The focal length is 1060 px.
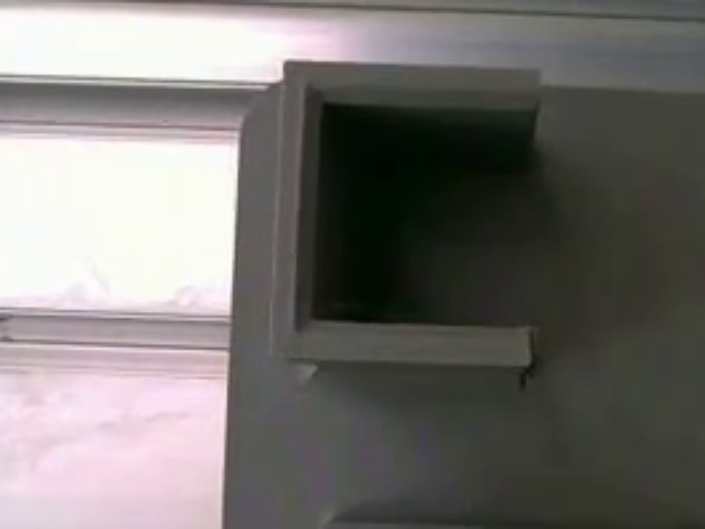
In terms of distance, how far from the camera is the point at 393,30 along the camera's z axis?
187mm

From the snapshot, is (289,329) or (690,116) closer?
(289,329)

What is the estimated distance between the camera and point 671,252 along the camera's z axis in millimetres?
170

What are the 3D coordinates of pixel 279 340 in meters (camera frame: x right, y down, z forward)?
(-0.009, 0.010, 0.136)

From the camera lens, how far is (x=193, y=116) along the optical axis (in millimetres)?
191

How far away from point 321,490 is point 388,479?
11mm

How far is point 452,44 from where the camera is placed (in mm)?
185

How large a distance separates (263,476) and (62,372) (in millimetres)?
41

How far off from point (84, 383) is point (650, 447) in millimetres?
96

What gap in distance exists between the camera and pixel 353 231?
162 mm

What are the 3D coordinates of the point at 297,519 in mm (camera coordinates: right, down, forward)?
(-9, 41, 171)

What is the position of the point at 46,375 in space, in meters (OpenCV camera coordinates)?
(-0.052, 0.019, 0.187)

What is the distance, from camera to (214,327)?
0.608ft

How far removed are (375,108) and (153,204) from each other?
6.0 centimetres

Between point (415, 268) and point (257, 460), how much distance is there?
0.040m

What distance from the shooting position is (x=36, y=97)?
0.196 meters

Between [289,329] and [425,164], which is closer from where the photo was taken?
[289,329]

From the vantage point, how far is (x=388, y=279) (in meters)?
0.174

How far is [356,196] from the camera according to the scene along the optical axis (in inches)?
6.49
